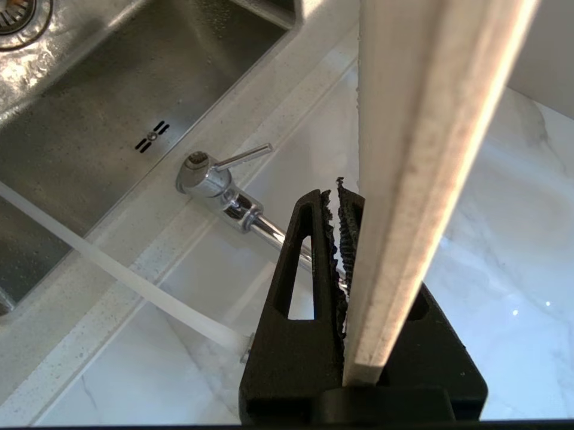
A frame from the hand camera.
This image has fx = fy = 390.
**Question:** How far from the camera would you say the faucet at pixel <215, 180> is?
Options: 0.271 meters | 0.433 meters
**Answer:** 0.433 meters

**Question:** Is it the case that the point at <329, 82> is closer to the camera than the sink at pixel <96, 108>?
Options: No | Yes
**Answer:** No

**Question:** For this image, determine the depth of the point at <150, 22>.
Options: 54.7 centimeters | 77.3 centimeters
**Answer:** 54.7 centimeters

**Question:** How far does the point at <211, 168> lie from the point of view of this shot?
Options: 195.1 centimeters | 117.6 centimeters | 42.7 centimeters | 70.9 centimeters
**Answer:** 42.7 centimeters

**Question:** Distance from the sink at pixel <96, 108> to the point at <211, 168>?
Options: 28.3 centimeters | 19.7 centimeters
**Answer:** 19.7 centimeters

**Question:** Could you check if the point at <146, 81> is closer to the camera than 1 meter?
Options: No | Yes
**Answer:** Yes

